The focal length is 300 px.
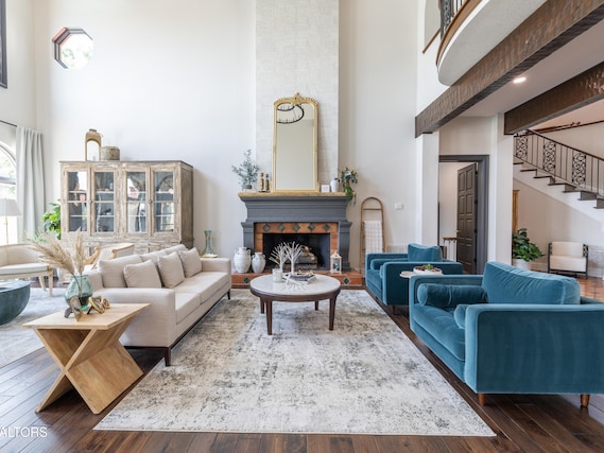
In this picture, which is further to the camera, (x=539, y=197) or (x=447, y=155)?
(x=539, y=197)

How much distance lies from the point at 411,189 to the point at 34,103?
7.51 m

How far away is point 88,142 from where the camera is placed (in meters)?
5.71

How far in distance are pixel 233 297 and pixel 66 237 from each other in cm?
328

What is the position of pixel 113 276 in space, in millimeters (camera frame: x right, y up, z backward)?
(-1734, -456, -2703)

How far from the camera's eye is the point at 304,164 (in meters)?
5.45

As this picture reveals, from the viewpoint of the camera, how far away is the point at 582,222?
6.71 metres

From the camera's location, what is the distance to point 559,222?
6942mm

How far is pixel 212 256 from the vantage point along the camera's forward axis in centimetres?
530

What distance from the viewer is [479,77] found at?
3581 millimetres

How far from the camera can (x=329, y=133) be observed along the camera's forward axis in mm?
5511

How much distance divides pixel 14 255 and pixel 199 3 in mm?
5364

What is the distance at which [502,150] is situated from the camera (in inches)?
213

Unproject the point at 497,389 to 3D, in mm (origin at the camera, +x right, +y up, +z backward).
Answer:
(1200, -1007, -1913)

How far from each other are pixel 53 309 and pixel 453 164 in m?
8.31

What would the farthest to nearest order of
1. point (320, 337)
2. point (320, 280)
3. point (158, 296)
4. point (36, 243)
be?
point (320, 280)
point (320, 337)
point (158, 296)
point (36, 243)

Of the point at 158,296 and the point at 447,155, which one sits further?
the point at 447,155

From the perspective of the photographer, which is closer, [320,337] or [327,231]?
[320,337]

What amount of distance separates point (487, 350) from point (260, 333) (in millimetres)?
2012

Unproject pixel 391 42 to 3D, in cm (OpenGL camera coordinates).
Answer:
(166, 346, -575)

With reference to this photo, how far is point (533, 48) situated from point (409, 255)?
2.68 m

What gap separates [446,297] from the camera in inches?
108

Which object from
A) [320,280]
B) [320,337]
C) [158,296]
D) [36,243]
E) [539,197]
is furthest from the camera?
[539,197]
